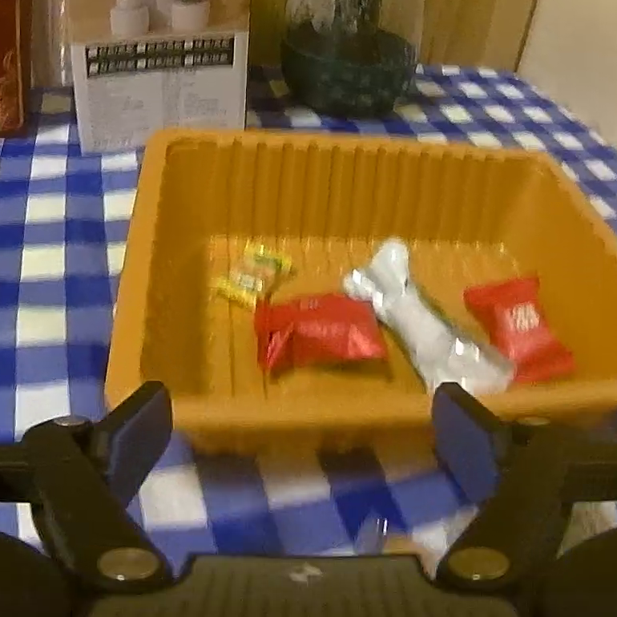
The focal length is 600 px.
(1) Give your best guess for how wide the red-patterned packet at (321, 328) is.
Solution: 3.6 centimetres
(2) real length of the red-patterned packet at (321, 328)?
Solution: 6.1 centimetres
(3) Can you see whether the red-patterned packet at (321, 328) or the orange tray is farther from the camera?
Solution: The orange tray
